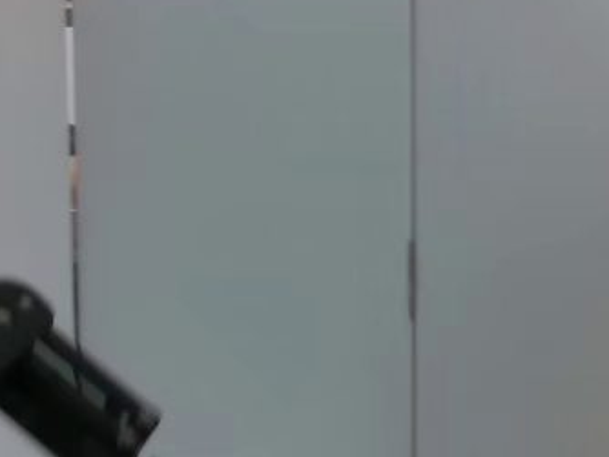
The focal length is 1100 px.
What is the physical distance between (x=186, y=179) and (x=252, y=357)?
146 millimetres

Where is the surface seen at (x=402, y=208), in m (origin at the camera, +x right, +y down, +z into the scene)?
(0.058, -0.012, 0.653)

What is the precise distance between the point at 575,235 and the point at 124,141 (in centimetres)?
44.2

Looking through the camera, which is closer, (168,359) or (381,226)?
(381,226)

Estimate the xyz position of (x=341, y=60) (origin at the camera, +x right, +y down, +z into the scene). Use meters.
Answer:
(0.023, -0.104, 0.691)

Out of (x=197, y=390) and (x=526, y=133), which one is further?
(x=197, y=390)

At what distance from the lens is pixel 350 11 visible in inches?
26.91

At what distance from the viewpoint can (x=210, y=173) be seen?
80.2 centimetres

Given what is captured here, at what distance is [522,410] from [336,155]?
0.208m

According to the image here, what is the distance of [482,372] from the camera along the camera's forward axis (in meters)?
0.605

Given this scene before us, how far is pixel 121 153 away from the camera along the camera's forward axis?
89.6 cm

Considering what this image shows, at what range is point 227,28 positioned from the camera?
78.2 cm

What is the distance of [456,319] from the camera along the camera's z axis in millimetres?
620

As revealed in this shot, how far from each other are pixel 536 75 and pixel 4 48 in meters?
0.498

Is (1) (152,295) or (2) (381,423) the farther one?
(1) (152,295)

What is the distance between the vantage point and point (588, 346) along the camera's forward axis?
54.9cm

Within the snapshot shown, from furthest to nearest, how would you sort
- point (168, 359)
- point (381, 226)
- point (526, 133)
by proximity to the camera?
point (168, 359)
point (381, 226)
point (526, 133)

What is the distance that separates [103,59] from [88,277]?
17.9cm

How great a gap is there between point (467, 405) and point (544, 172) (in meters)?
0.142

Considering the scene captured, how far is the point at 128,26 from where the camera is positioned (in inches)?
34.68

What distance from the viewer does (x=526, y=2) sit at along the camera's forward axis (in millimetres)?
577

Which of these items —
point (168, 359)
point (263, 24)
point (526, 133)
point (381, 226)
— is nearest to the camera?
point (526, 133)

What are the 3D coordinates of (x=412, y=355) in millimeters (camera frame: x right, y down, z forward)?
(64, 76, 648)
